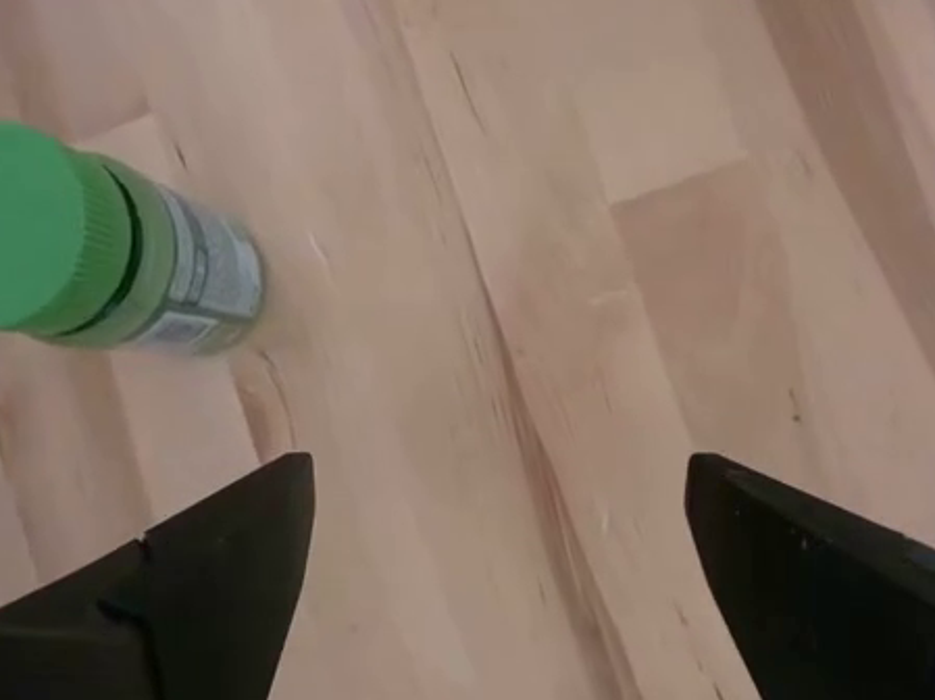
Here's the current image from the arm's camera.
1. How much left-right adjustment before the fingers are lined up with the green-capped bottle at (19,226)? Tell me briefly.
Something like 0.095 m left.
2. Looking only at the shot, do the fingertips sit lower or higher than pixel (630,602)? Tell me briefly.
In the shot, the fingertips appear higher than pixel (630,602).
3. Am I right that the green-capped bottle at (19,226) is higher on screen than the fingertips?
Yes.
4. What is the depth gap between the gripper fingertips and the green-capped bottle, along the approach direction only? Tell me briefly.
0.039 m forward.
